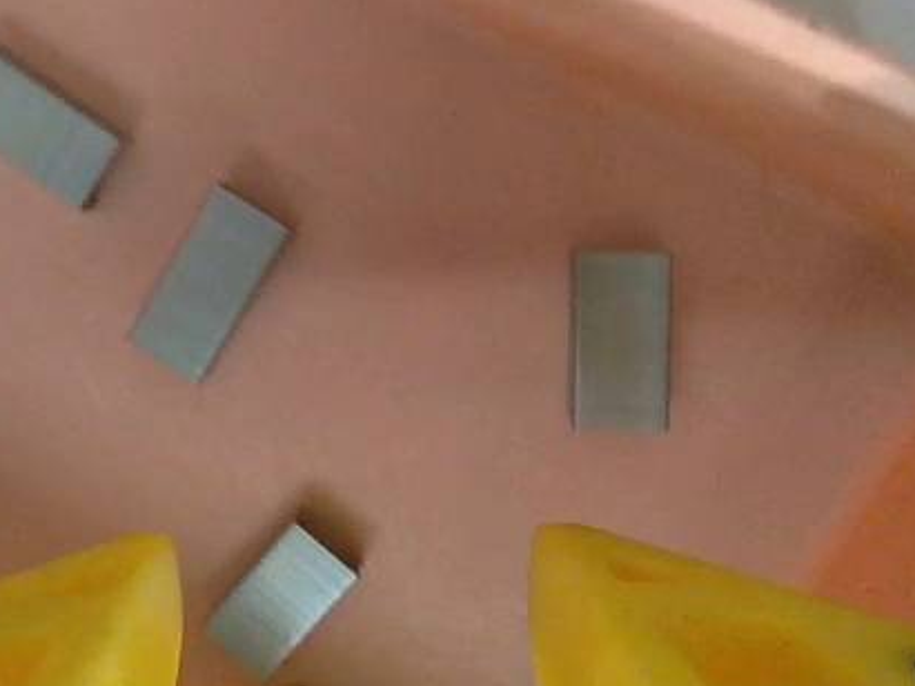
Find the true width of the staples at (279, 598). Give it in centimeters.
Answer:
1.3 cm.
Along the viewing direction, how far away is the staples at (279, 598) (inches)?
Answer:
5.2 in.
